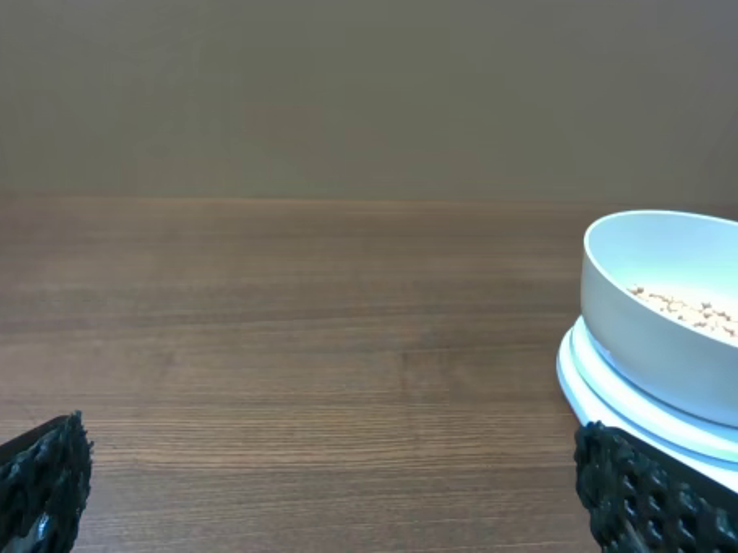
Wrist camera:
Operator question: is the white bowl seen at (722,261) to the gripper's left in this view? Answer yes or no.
No.

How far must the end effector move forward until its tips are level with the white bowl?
Roughly 25.9 cm.

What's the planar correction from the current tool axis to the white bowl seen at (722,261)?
26.4 cm right / 8.9 cm down.

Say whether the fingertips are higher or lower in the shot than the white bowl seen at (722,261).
Lower.

